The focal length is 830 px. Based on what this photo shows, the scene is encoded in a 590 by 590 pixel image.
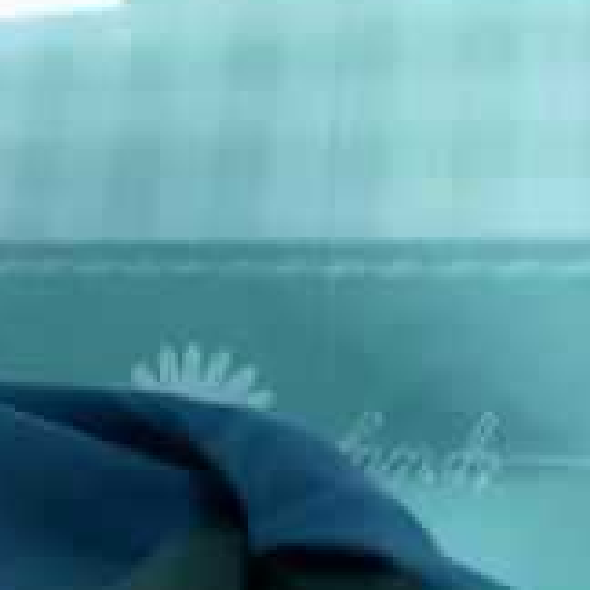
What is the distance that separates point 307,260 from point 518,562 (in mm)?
220

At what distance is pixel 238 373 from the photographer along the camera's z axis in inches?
20.92

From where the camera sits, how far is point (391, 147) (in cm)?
54.9

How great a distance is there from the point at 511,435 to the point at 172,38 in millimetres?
364

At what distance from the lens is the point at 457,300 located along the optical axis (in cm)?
50.8

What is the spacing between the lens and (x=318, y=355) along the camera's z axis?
521 mm

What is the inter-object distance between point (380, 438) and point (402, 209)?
146 millimetres

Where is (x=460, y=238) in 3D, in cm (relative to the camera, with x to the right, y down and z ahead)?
(10.1, -3.4, 51.9)

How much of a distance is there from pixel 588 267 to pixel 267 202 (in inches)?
8.01

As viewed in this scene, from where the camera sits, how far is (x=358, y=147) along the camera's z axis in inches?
21.83

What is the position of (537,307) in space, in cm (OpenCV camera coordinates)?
(14.1, 0.8, 49.5)

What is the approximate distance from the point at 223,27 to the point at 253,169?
4.44 inches

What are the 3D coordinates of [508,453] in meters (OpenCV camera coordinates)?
(0.121, 0.090, 0.478)

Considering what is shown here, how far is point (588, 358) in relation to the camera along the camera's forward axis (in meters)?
0.479

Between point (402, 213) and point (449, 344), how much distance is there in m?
0.090

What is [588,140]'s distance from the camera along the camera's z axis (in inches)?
20.42

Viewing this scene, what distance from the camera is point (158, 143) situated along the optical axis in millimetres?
590

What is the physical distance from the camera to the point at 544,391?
481 mm
